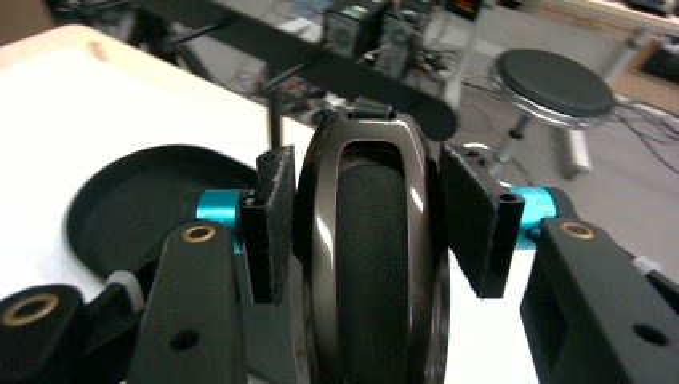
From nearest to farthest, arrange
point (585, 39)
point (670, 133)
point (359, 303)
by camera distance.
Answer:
1. point (359, 303)
2. point (585, 39)
3. point (670, 133)

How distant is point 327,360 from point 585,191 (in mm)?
1661

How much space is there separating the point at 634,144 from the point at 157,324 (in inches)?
86.98

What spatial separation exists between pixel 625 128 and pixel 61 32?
2.257 meters

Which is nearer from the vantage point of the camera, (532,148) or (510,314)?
(510,314)

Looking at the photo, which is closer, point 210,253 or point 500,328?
point 210,253

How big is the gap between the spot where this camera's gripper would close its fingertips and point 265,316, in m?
0.204

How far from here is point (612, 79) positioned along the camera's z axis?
145.2 centimetres

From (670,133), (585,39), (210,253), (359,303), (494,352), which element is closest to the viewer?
(210,253)

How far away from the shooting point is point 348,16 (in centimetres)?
137.8

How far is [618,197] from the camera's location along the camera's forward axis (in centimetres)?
140.6

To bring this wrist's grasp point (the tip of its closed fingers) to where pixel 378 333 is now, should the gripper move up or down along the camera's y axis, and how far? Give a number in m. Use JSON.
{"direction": "down", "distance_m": 0.028}

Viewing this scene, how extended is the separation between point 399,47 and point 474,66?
0.663m

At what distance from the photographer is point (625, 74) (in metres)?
1.955

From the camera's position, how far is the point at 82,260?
0.277 metres

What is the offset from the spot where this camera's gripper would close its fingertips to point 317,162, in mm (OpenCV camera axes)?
(-14, -14, -21)

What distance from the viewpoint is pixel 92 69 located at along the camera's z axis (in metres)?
0.461

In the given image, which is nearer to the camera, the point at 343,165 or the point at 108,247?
the point at 343,165

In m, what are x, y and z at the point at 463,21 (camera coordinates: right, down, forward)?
(0.769, -1.050, 2.136)

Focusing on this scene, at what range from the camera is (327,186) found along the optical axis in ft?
0.289

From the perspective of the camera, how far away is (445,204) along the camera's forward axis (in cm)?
9.3

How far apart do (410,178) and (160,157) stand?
0.331 metres

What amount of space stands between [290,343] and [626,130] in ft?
7.098

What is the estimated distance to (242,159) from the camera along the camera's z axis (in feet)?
1.279

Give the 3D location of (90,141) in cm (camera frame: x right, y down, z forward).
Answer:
(-27.1, -5.5, 37.7)

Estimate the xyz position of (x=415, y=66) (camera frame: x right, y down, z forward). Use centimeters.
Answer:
(40.0, -65.4, 181.5)

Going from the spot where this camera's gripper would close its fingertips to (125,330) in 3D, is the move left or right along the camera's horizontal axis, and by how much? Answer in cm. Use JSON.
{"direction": "left", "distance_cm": 4.4}
